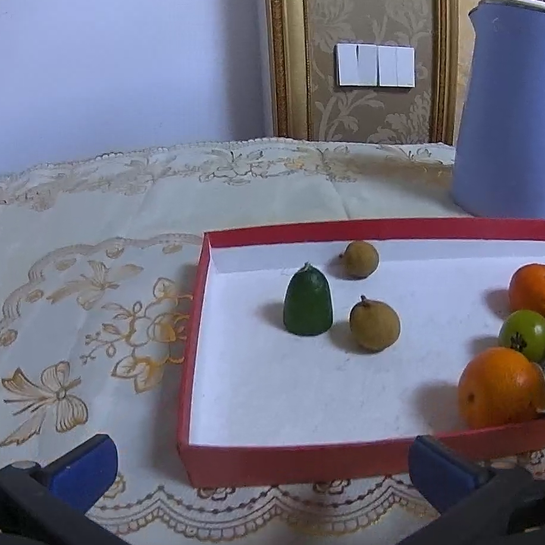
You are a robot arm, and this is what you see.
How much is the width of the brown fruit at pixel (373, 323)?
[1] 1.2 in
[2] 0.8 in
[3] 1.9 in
1
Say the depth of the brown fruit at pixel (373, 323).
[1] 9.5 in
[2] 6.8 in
1
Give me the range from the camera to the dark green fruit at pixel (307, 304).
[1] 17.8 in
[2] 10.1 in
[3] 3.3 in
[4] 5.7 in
2
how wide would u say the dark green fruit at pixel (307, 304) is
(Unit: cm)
2.7 cm
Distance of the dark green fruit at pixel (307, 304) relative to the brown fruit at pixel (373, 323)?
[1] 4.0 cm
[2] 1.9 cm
1
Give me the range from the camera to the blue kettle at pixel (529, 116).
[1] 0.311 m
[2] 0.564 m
1
